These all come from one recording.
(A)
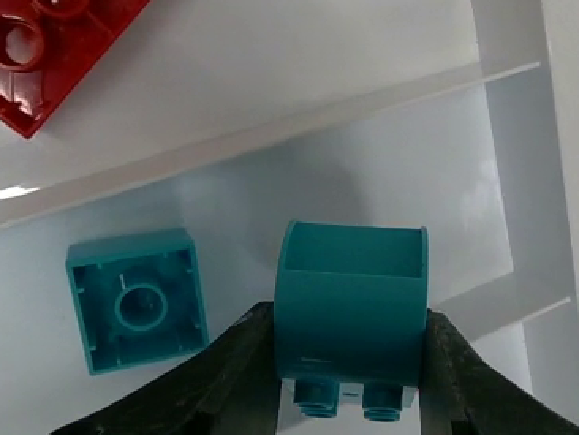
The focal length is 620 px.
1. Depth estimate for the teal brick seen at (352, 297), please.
13.4 cm
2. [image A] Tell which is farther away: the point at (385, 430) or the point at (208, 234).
the point at (385, 430)
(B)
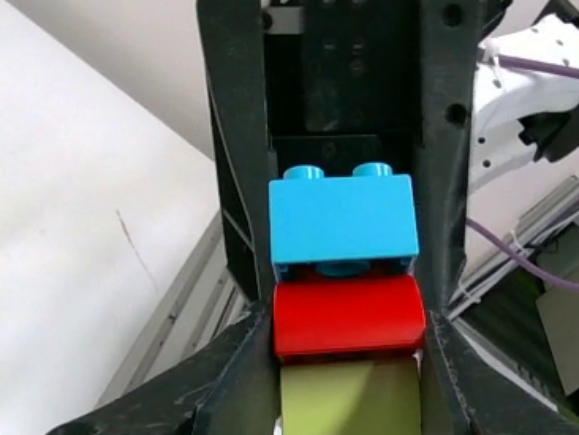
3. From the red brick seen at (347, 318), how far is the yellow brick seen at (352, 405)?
2.1 cm
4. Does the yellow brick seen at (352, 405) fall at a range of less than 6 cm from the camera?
no
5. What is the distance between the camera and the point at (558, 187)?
82.5 cm
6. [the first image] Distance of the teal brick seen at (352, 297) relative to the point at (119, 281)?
6.6 cm
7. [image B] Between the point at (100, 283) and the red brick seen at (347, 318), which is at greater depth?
the point at (100, 283)
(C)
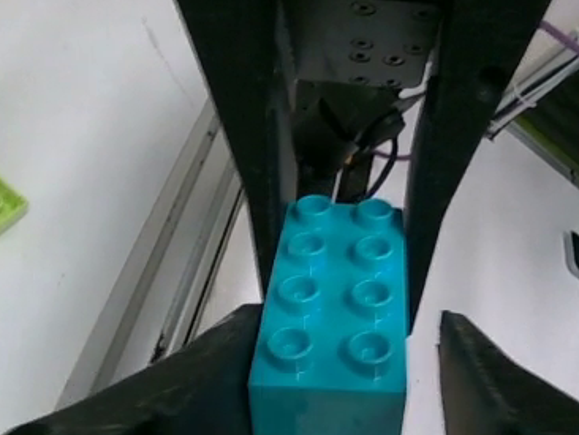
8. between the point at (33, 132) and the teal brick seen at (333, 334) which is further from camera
the point at (33, 132)
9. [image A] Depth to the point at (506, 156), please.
20.8 cm
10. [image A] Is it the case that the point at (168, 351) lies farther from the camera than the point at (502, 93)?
no
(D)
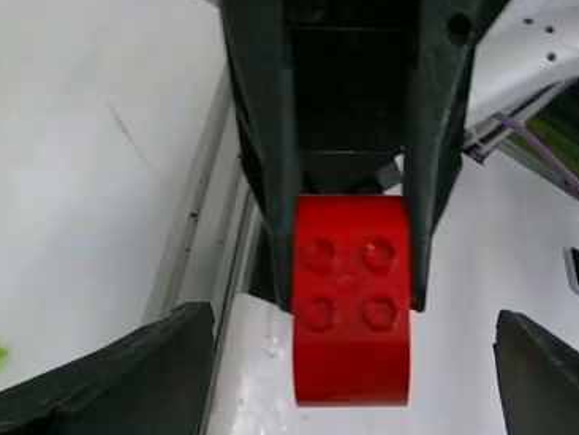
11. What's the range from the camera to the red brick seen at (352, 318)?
16.4 cm
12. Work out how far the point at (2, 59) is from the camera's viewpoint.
55.1 cm
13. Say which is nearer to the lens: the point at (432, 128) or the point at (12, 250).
the point at (432, 128)
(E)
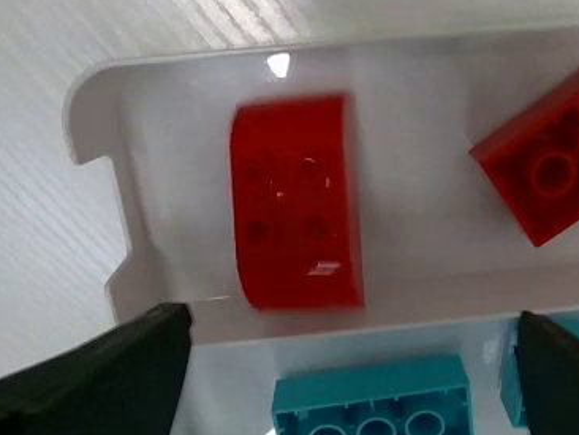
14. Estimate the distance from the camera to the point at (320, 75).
18.8 cm
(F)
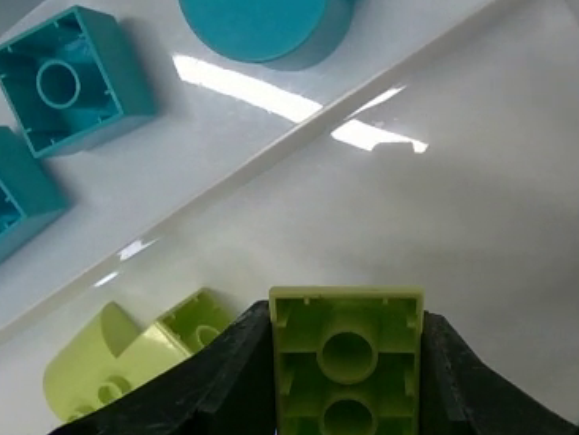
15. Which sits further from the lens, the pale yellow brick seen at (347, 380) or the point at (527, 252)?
the point at (527, 252)
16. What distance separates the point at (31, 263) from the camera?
22.2 cm
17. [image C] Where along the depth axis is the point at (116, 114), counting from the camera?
54.1 cm
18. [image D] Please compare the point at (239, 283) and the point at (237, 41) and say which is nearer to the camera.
the point at (237, 41)
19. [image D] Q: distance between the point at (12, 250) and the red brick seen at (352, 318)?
37.0 cm
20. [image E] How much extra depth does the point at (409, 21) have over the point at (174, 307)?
3.2 cm
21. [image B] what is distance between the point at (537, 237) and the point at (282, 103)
71.2 cm
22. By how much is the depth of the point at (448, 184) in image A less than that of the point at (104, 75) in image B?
66.0 cm
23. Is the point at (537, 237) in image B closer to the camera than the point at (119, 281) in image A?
no
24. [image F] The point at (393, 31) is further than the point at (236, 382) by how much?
7.7 cm
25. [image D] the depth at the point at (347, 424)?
52.4 cm
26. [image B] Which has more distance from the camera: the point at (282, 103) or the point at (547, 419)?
the point at (282, 103)
